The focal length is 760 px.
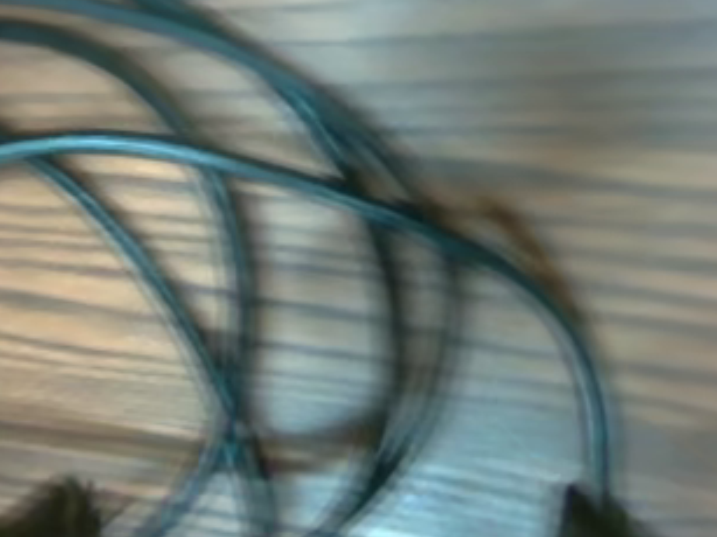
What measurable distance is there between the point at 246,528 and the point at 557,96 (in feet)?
0.393

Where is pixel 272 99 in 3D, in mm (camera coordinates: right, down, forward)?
(-17, -34, 151)

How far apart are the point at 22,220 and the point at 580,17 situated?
0.412 feet

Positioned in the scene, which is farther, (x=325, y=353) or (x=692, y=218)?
(x=325, y=353)

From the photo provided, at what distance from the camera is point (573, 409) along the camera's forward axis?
0.515ft

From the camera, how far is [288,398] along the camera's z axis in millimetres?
168

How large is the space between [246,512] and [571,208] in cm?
10.2

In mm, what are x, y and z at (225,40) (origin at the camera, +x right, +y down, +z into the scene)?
(-26, -45, 147)

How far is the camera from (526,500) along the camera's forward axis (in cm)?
16.5

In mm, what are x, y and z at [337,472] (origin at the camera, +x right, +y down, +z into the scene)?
(-5, 46, 171)

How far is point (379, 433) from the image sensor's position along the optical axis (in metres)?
0.166

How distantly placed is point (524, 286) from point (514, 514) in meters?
0.052

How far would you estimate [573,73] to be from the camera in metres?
0.139

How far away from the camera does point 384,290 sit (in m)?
0.157

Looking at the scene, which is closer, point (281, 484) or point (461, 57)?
point (461, 57)

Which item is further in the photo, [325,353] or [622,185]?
[325,353]

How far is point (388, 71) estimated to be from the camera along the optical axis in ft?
0.475

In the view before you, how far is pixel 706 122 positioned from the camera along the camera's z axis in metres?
0.137

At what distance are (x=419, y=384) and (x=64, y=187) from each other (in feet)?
0.287

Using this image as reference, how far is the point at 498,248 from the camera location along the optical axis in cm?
15.0

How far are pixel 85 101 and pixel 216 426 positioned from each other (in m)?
0.077
